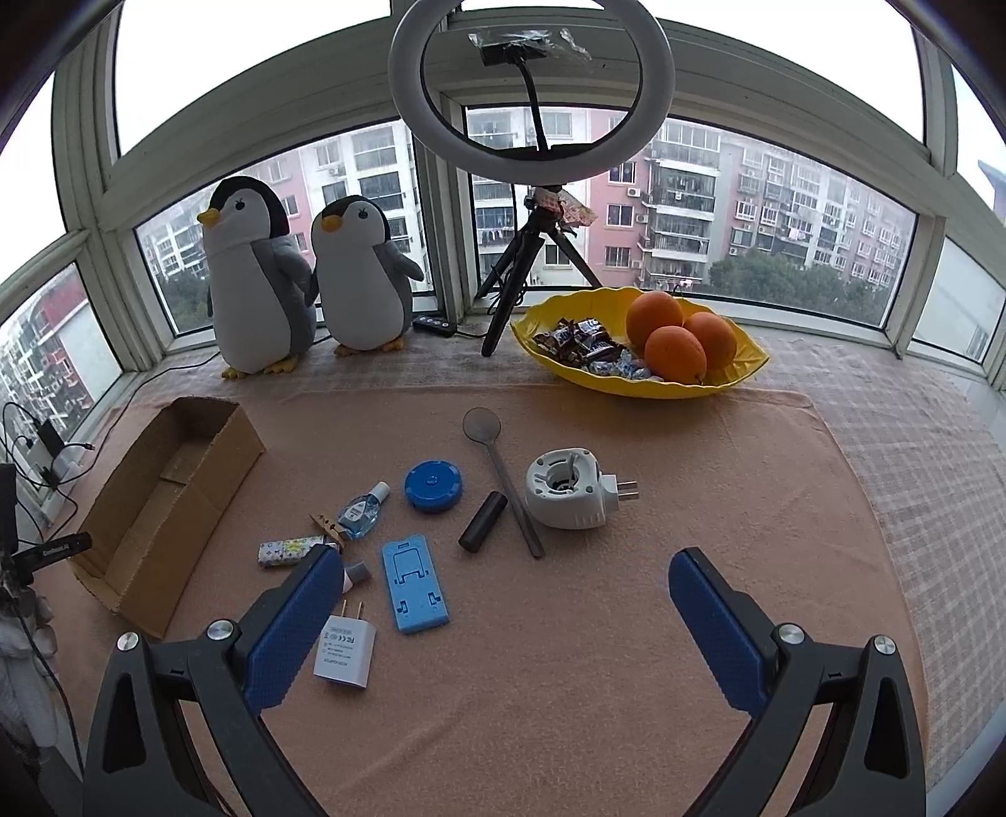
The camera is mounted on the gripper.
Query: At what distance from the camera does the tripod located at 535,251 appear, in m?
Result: about 0.418 m
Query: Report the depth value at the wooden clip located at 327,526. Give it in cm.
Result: about 28.8 cm
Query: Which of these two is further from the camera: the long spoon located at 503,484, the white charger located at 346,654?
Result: the long spoon
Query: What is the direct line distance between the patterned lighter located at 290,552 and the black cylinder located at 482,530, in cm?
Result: about 16.6 cm
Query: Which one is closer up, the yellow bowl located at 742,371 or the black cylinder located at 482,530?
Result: the black cylinder
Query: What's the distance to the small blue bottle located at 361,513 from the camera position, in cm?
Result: about 30.1 cm
